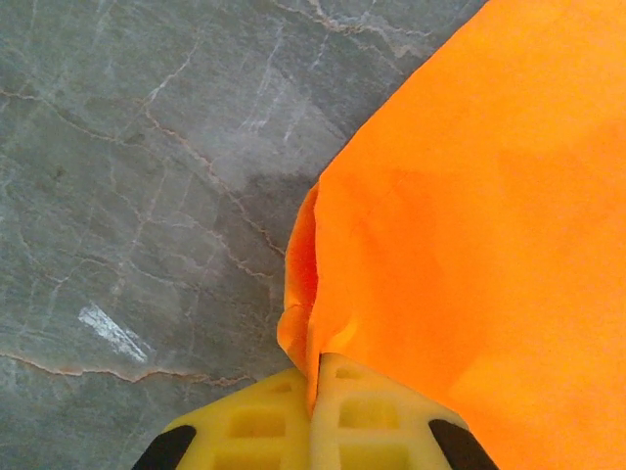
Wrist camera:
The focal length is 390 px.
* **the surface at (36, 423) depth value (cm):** 11.1
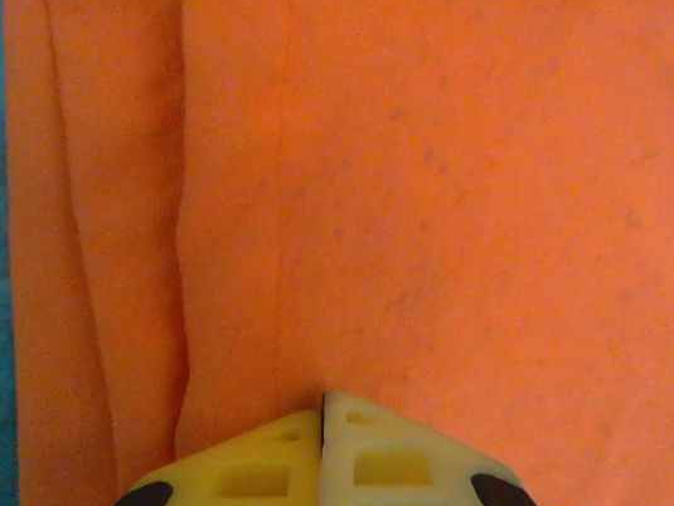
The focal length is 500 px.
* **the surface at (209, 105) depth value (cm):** 8.1
